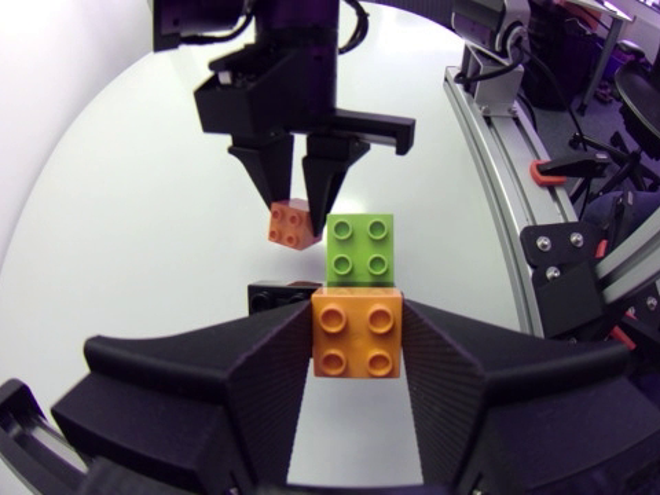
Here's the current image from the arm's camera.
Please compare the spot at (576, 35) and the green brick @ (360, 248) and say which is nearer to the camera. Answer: The green brick @ (360, 248)
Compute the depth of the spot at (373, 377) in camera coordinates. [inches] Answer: 4.2 inches
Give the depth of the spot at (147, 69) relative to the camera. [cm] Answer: 58.9 centimeters
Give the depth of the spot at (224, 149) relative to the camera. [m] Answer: 0.386 meters
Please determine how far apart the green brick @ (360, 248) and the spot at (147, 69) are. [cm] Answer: 78.4 centimeters
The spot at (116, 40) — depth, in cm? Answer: 67.4 centimeters
